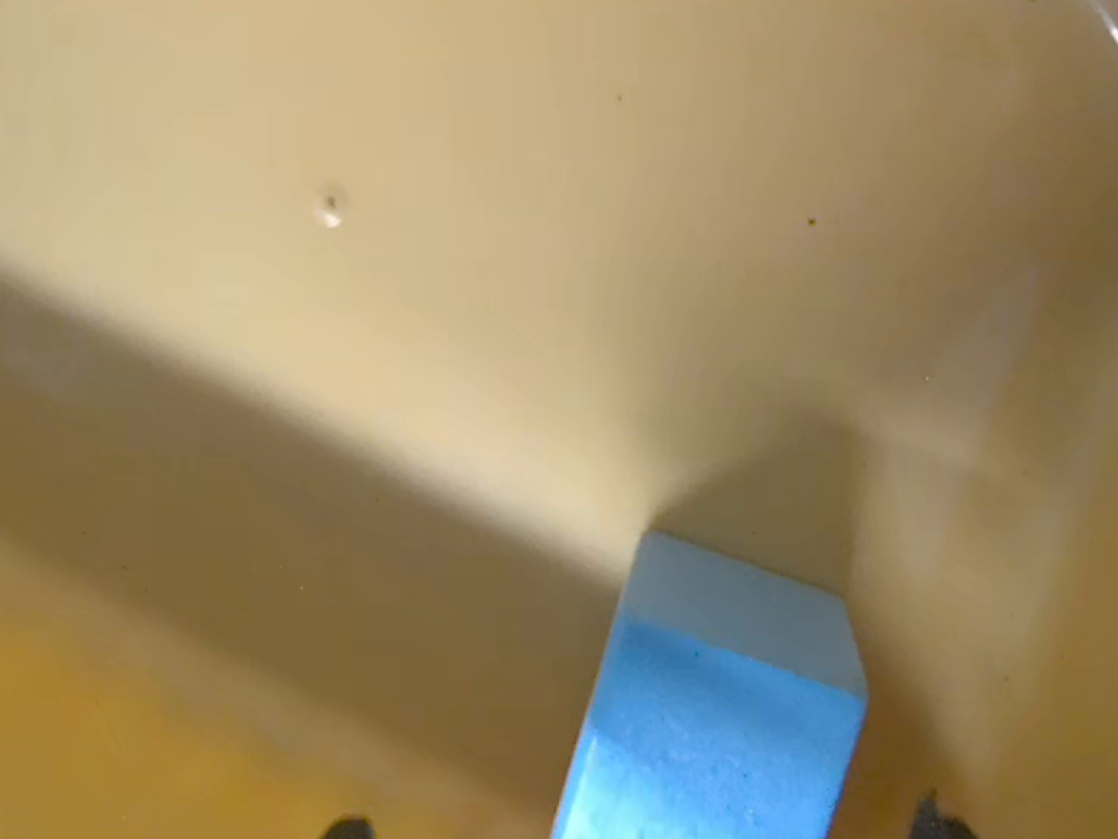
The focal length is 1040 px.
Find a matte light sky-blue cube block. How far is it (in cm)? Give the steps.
Location: (725, 717)
Endpoints: (592, 702), (841, 783)
Apparent size = sqrt((841 - 592)^2 + (783 - 702)^2) = 262 px
Actual size: about 2.8 cm
Depth = focal length * actual size / apparent size = 1040 * 2.8 / 262 = 11.1 cm
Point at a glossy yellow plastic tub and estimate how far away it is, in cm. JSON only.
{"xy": [149, 16], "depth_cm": 14.9}
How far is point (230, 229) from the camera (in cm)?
14.9
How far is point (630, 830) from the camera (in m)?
0.12
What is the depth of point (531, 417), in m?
0.14
